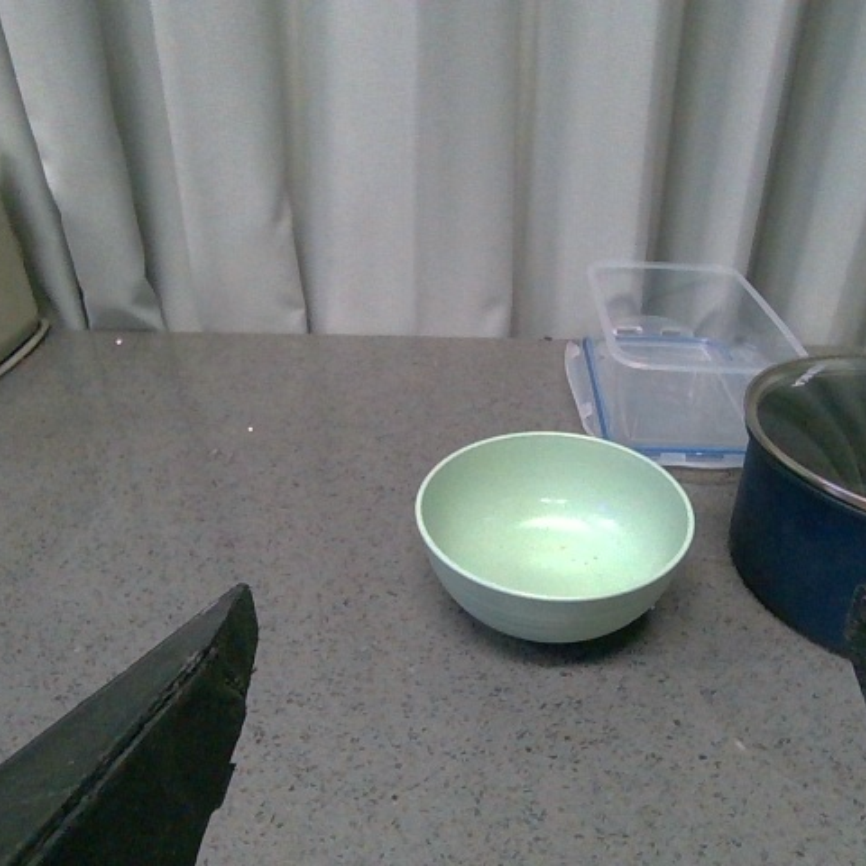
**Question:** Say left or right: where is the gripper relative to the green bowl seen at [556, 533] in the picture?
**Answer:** left

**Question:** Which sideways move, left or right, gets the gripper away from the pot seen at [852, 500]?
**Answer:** left

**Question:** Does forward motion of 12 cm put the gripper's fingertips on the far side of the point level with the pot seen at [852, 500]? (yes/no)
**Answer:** no

